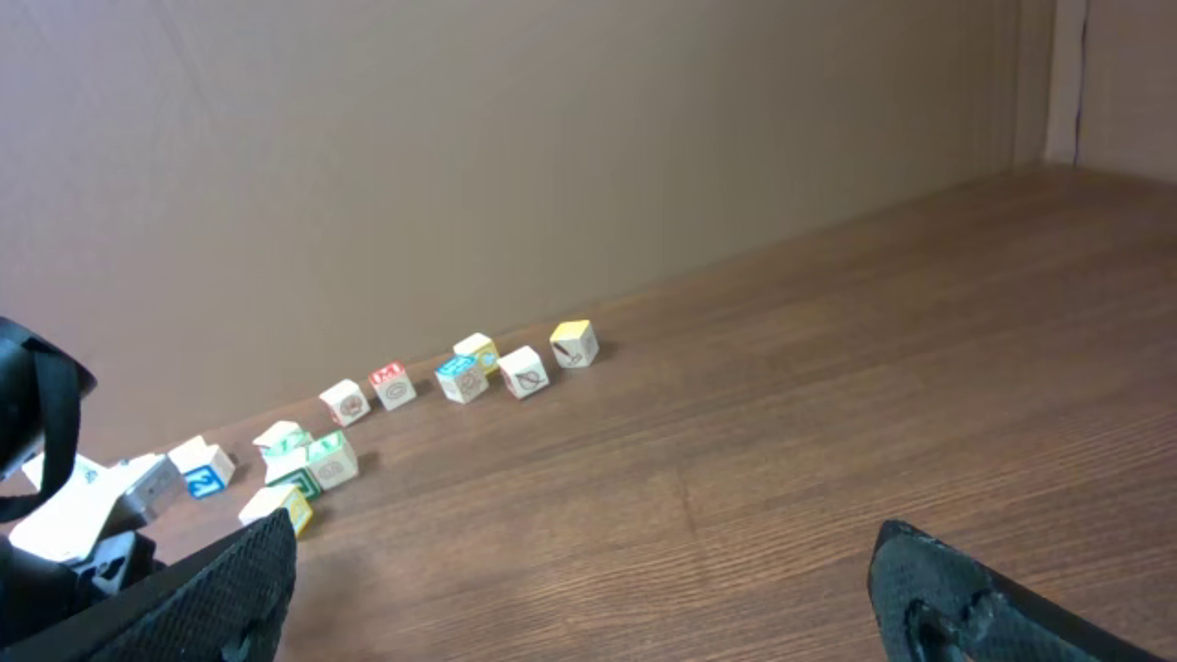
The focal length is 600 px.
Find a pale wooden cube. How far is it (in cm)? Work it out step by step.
Position in the image: (525, 376)
Endpoints: (513, 352), (534, 393)
Size in pixels = sqrt((534 - 513)**2 + (393 - 352)**2) = 46 px
Physical size ~ 3.9 cm
Depth = focal length * physical size / size in pixels = 600 * 3.9 / 46 = 50.9 cm
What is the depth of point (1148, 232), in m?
0.450
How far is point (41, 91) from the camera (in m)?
0.505
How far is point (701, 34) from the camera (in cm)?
53.7
